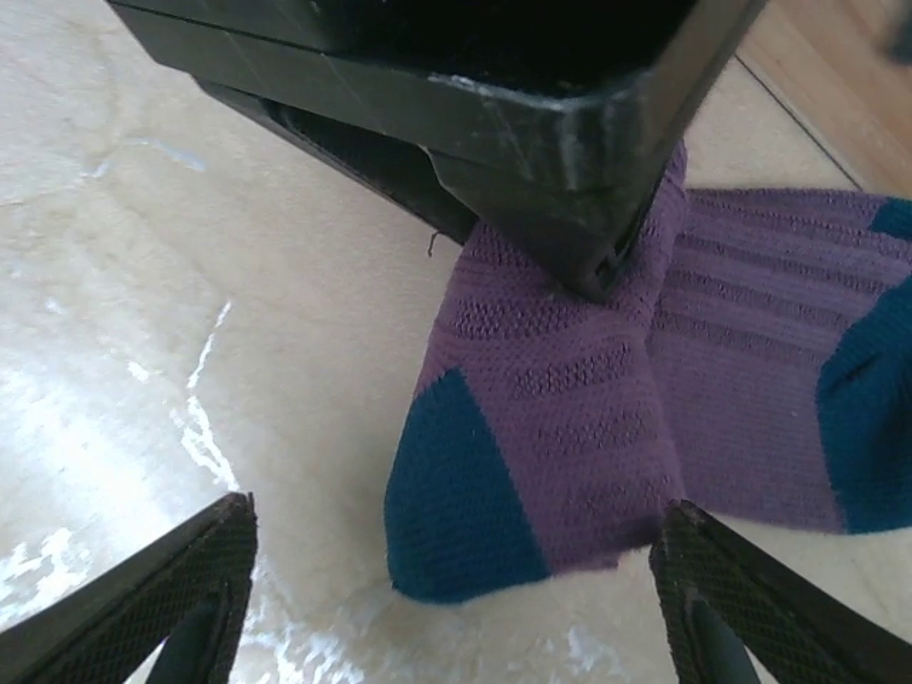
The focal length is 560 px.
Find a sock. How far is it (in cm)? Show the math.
Pixel: (780, 341)
Edges: (780, 191), (780, 523)
Apparent span = 523 - 191 = 332 px
Real span ~ 8.6 cm
Depth = focal length * real span / apparent span = 560 * 8.6 / 332 = 14.5 cm
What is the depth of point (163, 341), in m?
0.133
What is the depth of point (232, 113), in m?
0.141
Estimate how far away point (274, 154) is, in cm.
14.1
